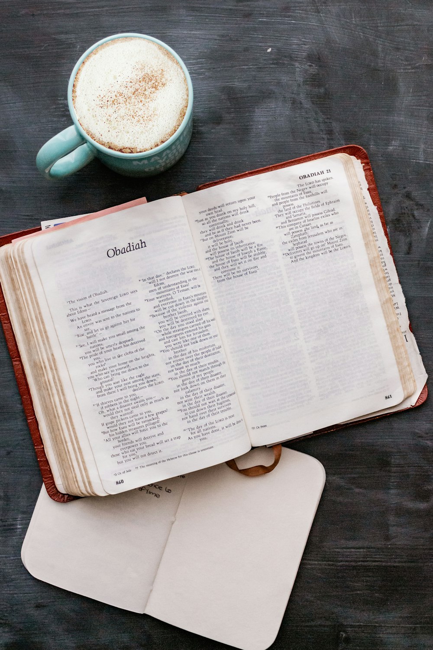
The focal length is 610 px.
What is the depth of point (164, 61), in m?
0.45
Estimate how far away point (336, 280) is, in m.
0.51
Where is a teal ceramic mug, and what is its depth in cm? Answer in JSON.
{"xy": [88, 149], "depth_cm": 45.9}
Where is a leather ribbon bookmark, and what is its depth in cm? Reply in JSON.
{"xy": [257, 467], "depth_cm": 52.1}
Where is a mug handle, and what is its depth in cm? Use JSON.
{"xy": [63, 154], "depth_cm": 45.6}
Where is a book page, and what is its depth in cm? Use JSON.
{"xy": [139, 345], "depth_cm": 50.2}
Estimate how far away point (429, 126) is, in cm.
53.5
